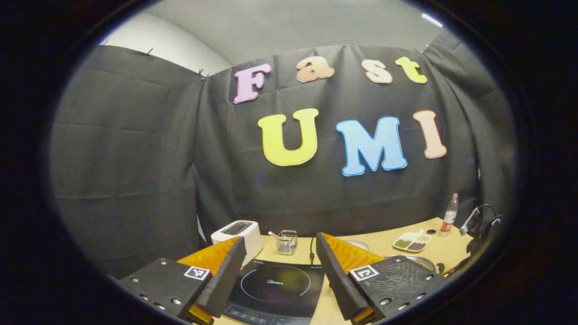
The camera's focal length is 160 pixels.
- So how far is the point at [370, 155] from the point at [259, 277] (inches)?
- ~31.3 in
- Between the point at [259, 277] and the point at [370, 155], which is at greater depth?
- the point at [370, 155]
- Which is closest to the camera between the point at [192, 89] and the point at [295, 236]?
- the point at [295, 236]
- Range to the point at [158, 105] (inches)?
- ~28.3 in
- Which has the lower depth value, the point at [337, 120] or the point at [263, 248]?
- the point at [263, 248]
